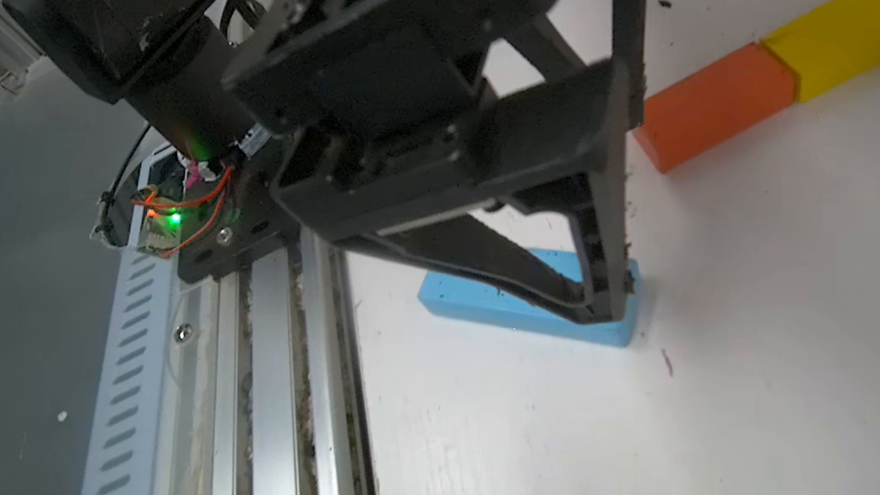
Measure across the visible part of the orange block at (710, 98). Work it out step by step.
Physical size ≈ 3.1 cm
Endpoints: (697, 72), (731, 137)
Size in pixels = √((731 - 697)² + (137 - 72)²) = 73 px
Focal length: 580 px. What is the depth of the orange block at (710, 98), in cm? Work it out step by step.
Depth = focal length · physical size / size in pixels = 580 · 3.1 / 73 = 24.6 cm
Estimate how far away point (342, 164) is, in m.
0.116
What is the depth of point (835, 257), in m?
0.204
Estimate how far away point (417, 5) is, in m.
0.091
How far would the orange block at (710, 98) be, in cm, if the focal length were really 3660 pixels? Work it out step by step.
Depth = focal length · physical size / size in pixels = 3660 · 3.1 / 73 = 155.4 cm
